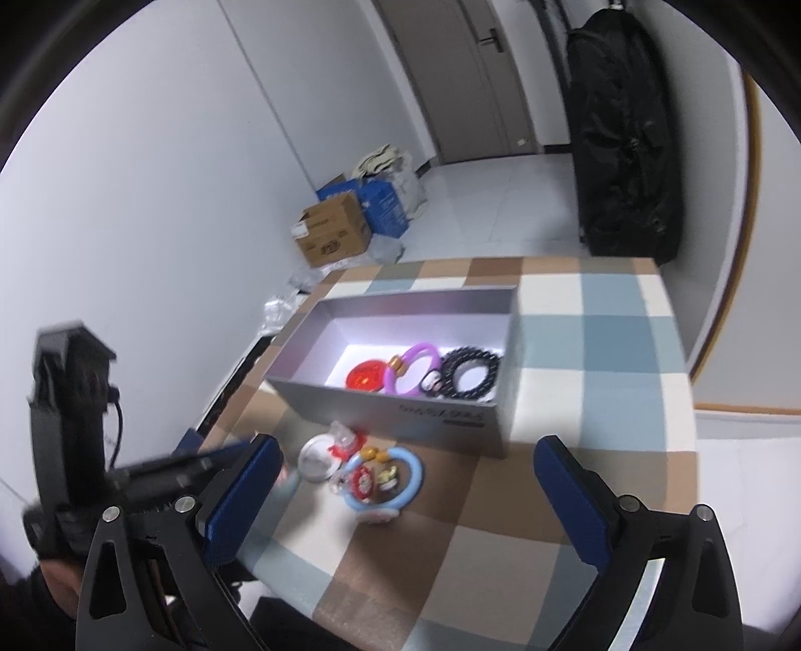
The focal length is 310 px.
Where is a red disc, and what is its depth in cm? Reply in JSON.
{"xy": [365, 376], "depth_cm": 26.8}
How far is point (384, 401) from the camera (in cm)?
17.5
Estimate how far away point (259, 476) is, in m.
0.084
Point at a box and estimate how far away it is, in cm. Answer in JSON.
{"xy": [343, 333], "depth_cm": 30.7}
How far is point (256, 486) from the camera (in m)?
0.081
